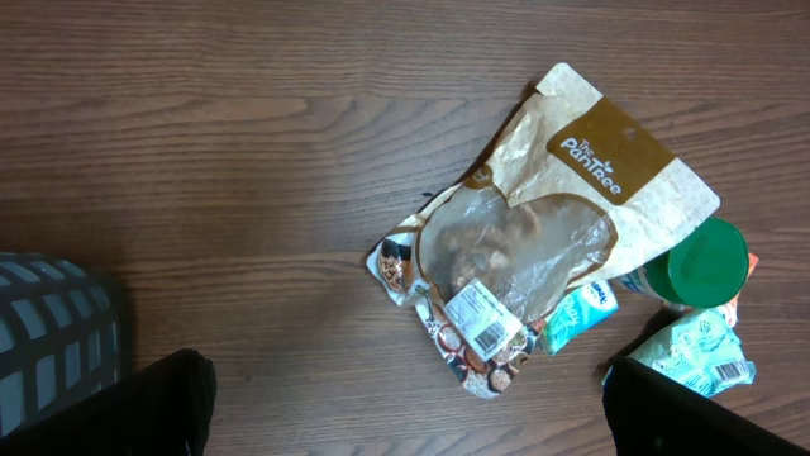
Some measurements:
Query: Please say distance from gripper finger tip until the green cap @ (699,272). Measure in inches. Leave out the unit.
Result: 11.1
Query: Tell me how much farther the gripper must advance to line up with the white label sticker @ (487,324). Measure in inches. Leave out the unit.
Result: 6.3
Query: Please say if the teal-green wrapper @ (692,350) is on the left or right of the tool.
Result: right
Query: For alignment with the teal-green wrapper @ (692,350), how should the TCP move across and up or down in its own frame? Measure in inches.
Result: right: 9.5, then down: 6.7
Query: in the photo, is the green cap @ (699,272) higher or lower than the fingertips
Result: higher
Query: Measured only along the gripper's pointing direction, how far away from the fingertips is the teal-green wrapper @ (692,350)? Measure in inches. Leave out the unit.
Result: 7.7
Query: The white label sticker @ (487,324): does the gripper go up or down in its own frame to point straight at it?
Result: down
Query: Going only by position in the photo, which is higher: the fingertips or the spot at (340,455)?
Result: the fingertips
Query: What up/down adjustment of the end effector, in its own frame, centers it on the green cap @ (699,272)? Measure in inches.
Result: down: 3.2
